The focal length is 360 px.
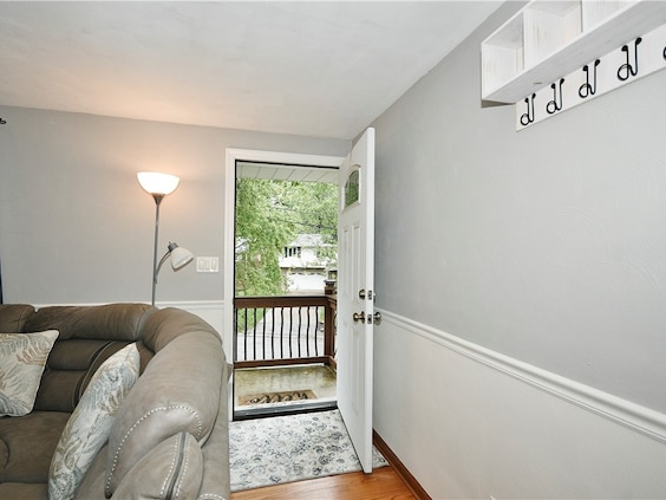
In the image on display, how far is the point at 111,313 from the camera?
2.00m

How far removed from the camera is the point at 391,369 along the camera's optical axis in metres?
2.33

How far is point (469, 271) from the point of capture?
1.59 meters

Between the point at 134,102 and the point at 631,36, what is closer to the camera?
the point at 631,36

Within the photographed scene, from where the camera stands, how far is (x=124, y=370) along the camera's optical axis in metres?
1.29

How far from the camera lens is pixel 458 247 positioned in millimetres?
1673

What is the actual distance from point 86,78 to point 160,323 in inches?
58.3

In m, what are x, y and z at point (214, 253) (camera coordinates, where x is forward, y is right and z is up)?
(2.85, -0.94, -0.03)

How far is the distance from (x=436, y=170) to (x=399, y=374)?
1.23m

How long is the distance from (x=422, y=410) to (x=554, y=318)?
104 cm

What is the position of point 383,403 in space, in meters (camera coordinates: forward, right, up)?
(2.47, 0.34, -1.05)

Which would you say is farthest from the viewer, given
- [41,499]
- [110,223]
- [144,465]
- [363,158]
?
[110,223]

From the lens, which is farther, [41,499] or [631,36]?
[41,499]

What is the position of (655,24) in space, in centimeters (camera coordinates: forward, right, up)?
(85, 75, 53)

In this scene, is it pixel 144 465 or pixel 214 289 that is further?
pixel 214 289

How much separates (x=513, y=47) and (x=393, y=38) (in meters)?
0.59

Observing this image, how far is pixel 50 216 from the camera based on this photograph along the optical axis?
2541mm

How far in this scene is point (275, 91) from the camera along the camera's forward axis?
221cm

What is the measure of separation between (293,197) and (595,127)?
17.4 ft

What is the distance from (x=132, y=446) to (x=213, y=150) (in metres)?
2.42

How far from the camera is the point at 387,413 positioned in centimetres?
239

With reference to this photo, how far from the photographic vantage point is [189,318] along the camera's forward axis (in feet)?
5.71

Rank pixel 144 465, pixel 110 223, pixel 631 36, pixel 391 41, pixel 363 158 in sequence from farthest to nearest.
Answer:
1. pixel 110 223
2. pixel 363 158
3. pixel 391 41
4. pixel 631 36
5. pixel 144 465
